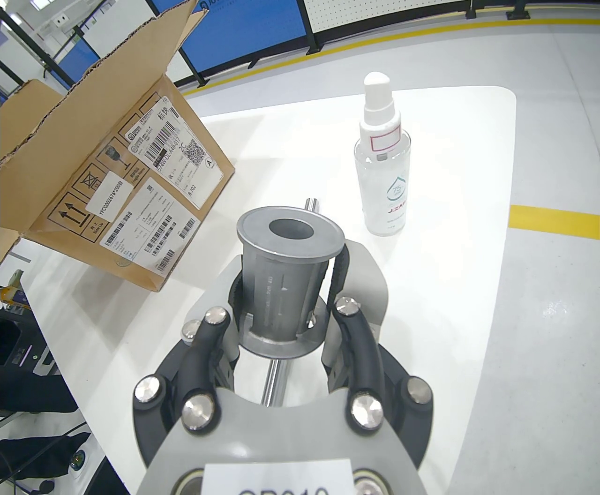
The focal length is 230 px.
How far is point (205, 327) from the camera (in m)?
0.082
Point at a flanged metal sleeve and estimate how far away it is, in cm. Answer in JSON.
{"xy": [286, 276], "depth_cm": 9.1}
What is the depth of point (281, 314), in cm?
10.1
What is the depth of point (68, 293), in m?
0.411
